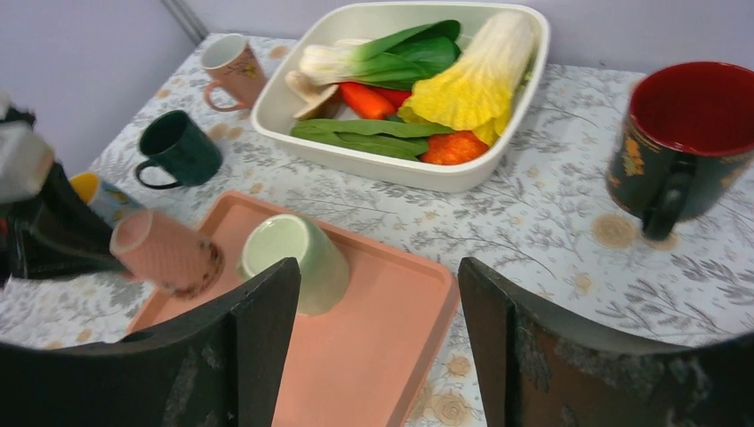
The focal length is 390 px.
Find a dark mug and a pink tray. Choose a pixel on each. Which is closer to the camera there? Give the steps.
Dark mug: pixel (684, 155), depth ≈ 29.6 cm
Pink tray: pixel (362, 350), depth ≈ 38.8 cm
Comparison: 29.6 < 38.8
Closer: dark mug
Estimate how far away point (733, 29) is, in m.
0.41
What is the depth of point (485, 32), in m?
0.46
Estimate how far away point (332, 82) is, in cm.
57.0
